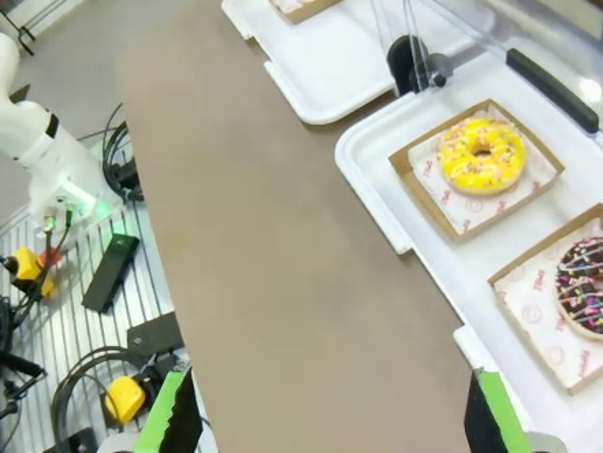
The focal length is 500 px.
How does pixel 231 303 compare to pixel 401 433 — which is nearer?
pixel 401 433

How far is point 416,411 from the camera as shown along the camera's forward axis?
41.7 cm

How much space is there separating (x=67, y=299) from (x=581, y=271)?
0.845 metres

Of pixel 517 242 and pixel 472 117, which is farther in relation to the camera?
pixel 472 117

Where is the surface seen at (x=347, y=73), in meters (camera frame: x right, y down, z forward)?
(0.063, -0.211, 0.659)

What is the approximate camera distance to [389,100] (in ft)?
2.043

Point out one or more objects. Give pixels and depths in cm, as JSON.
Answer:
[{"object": "yellow donut", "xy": [481, 156], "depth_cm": 49.9}]

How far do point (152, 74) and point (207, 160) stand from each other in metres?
0.306

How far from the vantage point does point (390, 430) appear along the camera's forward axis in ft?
1.365

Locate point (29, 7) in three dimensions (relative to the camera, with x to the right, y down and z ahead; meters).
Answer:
(-2.437, -1.969, 3.686)

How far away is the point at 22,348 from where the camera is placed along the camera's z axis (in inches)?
33.22

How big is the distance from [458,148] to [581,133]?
14.9cm

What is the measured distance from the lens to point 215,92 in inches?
30.13

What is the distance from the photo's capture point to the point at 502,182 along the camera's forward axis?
0.479 meters

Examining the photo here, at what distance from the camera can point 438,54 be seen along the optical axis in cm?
55.5

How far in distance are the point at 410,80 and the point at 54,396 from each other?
2.440 feet

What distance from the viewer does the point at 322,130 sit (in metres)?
0.635

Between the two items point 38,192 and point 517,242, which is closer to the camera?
point 517,242
